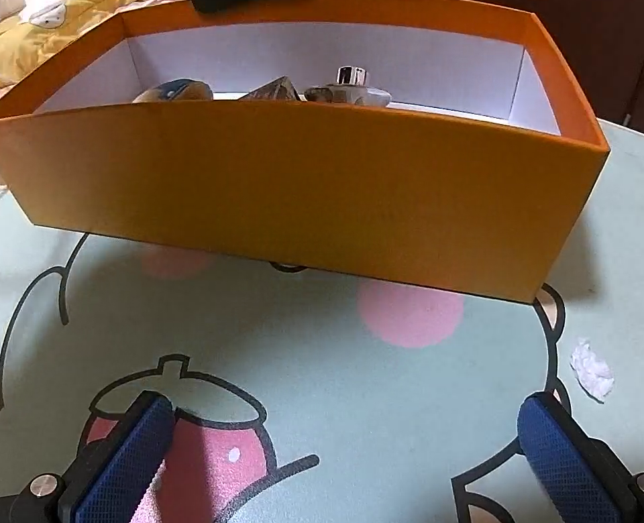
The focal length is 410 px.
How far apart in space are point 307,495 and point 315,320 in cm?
5.7

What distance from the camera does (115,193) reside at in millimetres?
141

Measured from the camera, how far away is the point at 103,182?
0.138m

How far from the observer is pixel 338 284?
0.143 metres

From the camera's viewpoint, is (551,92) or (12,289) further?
(12,289)

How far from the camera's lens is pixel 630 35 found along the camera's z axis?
0.529m

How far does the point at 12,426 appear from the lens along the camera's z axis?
10.8cm

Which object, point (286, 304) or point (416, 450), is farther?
point (286, 304)

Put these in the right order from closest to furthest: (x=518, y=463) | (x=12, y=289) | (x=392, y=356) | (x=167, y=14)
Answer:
(x=518, y=463) < (x=392, y=356) < (x=12, y=289) < (x=167, y=14)

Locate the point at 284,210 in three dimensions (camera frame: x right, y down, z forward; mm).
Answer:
(-12, -16, 127)

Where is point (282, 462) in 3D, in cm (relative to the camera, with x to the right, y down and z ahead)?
(-1.1, 5.5, 10.3)

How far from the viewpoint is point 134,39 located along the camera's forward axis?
0.214 meters

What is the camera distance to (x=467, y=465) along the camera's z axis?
0.323 ft

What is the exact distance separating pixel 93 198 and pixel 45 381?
0.074m

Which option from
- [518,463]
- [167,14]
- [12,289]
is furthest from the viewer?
[167,14]

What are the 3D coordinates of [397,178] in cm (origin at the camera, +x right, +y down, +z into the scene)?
(2.0, -2.2, 10.6)

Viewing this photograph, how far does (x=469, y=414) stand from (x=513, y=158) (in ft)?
0.236

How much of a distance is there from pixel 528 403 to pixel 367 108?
0.088 meters

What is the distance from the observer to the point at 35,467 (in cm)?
9.9

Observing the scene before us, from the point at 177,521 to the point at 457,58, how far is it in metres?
0.226

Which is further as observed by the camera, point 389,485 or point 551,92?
point 551,92

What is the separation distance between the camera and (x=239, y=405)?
11.5cm

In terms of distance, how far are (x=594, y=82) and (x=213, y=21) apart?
30.73 inches
